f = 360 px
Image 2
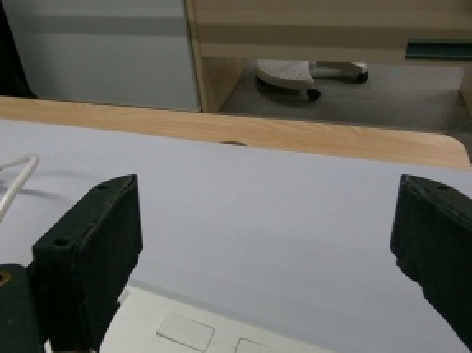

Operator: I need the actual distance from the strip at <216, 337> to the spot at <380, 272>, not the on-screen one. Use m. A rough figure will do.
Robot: 0.12 metres
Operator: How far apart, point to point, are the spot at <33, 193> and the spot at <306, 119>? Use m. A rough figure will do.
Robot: 1.42 metres
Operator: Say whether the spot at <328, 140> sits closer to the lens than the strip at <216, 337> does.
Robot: nope
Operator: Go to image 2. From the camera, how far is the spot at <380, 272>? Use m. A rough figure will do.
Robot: 0.24 metres
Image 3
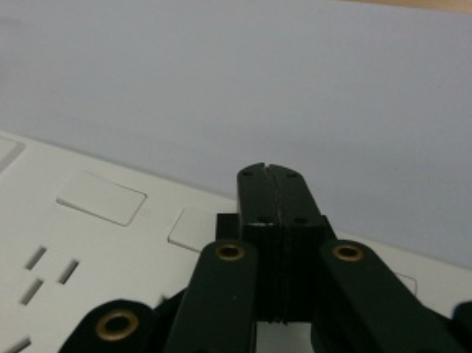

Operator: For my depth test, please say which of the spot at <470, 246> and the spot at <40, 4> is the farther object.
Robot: the spot at <40, 4>
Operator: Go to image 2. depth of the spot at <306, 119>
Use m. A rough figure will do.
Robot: 1.63 metres
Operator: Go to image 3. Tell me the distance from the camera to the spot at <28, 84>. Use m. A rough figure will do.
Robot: 0.21 metres
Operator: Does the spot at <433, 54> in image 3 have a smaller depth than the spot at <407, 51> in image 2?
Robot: yep
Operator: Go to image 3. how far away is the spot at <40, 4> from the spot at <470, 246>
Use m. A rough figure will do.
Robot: 0.32 metres
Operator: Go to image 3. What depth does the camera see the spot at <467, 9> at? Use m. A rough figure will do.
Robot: 0.28 metres
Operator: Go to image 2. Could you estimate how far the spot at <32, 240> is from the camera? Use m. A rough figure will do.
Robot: 0.29 metres
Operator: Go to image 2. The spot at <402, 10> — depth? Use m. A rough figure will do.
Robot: 1.15 metres
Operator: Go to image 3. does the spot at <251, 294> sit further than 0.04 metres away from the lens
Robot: yep
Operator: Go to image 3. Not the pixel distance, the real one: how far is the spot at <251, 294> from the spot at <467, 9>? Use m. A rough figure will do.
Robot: 0.32 metres
